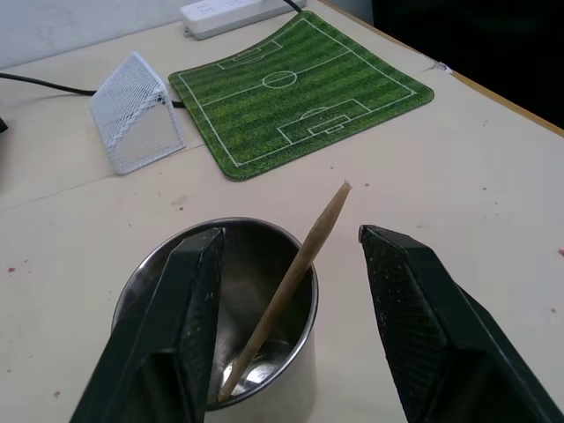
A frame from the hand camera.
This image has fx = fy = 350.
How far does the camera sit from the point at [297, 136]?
317 mm.

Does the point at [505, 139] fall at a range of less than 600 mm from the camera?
Yes.

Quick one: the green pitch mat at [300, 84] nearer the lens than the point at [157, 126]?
No.

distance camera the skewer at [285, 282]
123 mm.

